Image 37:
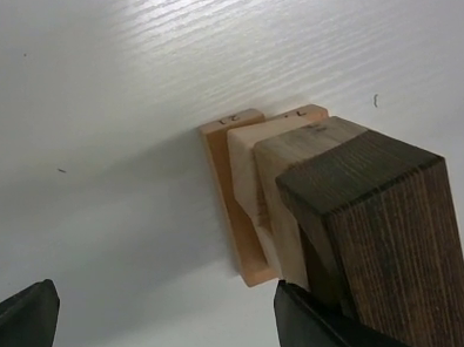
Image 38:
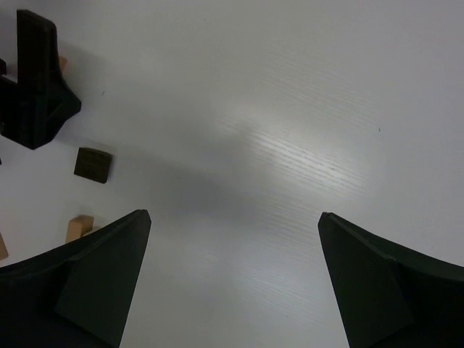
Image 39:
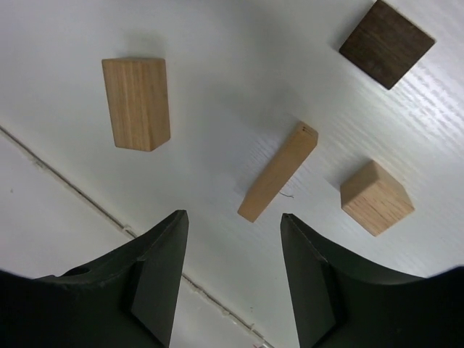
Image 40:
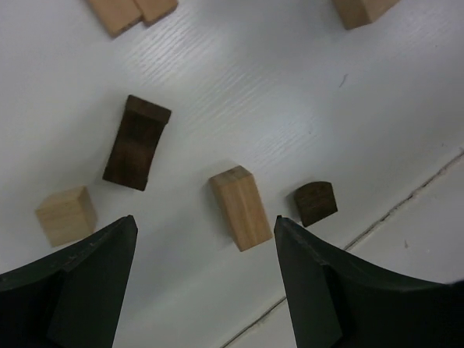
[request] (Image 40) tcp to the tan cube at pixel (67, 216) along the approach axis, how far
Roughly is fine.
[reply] 35 mm
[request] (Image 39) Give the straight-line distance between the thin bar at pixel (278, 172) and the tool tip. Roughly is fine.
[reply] 50 mm
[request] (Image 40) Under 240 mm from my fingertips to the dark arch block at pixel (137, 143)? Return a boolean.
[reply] true
